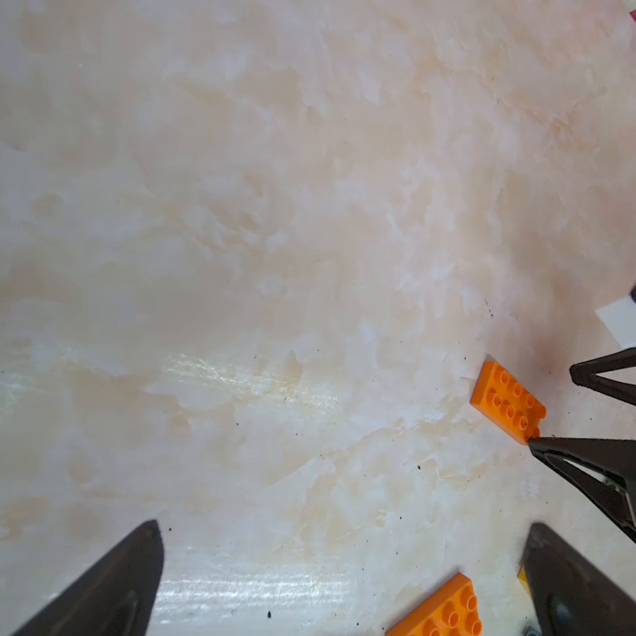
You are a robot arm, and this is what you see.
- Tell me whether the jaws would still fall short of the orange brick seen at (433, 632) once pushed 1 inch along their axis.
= Yes
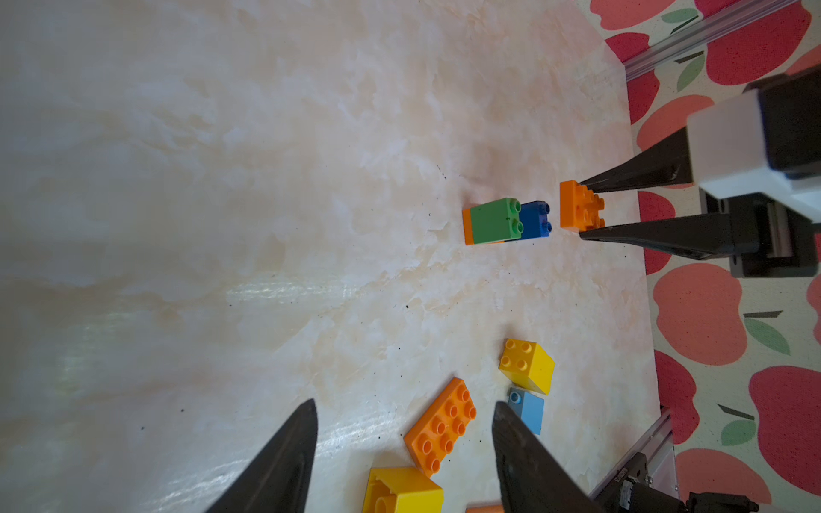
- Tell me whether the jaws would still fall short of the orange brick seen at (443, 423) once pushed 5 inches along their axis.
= No
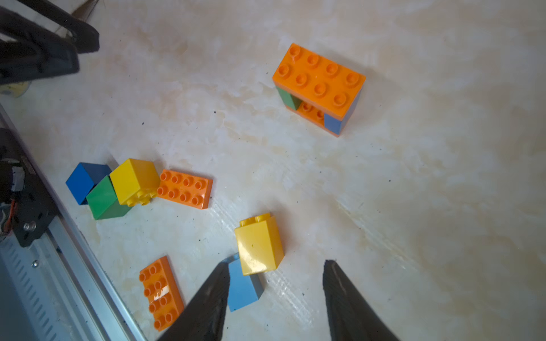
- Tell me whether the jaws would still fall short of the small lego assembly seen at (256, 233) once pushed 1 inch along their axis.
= Yes
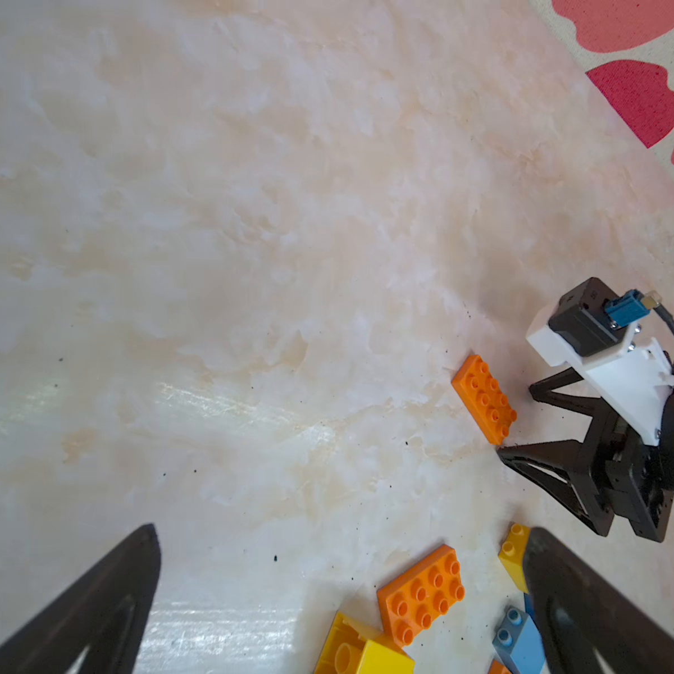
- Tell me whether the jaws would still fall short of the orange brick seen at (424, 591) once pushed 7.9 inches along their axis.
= No
